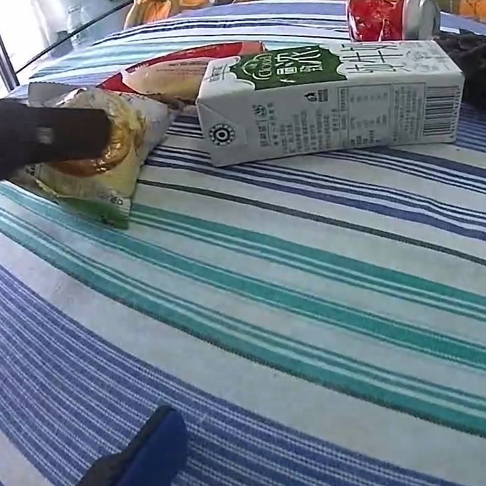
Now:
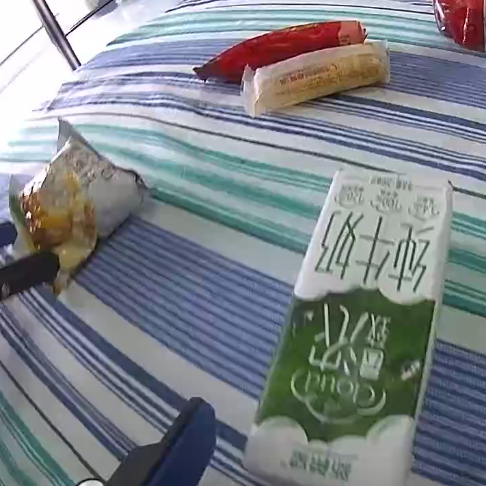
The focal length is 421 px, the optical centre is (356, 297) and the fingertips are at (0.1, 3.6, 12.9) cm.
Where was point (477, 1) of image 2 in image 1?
[394, 12]
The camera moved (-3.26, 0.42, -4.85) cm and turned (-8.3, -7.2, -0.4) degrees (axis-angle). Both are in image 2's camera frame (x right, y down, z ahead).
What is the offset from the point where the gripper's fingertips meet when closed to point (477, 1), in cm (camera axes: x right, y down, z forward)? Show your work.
In image 1: (394, 12)
Lens distortion: too large to triangulate
Depth by eye ≈ 21.9 cm
Right of the camera ≈ 8.0 cm
Down from the camera ≈ -19.6 cm
Offset = (right, down, depth) - fingertips = (8.0, -19.6, 21.9) - (0.1, 3.6, 12.9) = (7.9, -23.2, 9.0) cm
Would the fingertips close on that exact spot? no
